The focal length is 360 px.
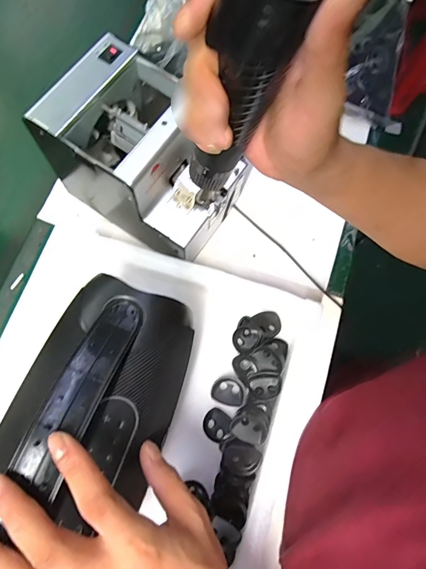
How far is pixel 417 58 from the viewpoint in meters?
1.584

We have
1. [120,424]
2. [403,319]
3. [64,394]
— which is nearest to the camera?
[64,394]

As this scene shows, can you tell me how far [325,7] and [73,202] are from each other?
0.385m

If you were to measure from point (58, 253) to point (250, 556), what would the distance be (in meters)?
0.387

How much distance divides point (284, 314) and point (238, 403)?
0.109m

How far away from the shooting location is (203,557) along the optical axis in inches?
9.16

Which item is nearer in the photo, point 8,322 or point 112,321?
point 112,321

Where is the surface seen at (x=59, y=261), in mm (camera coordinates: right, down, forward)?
(-192, -29, 451)

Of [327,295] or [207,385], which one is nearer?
[207,385]

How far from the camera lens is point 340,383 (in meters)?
0.577

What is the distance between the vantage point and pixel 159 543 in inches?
8.65

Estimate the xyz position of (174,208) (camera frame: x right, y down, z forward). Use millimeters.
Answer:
(-40, -81, 383)

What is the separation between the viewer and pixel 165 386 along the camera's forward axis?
0.314 m

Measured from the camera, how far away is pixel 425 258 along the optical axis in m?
0.341

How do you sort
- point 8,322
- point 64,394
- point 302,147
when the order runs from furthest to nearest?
1. point 8,322
2. point 64,394
3. point 302,147

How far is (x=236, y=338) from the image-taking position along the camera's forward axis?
400 mm

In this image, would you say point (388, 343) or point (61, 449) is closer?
point (61, 449)

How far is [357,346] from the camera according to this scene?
0.569m

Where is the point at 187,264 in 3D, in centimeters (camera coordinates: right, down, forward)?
(-2.9, -2.2, 40.3)

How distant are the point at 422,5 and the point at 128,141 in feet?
5.203

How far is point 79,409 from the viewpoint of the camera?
0.241 m

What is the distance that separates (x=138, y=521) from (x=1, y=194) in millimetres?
455

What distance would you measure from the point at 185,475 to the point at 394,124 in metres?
1.484
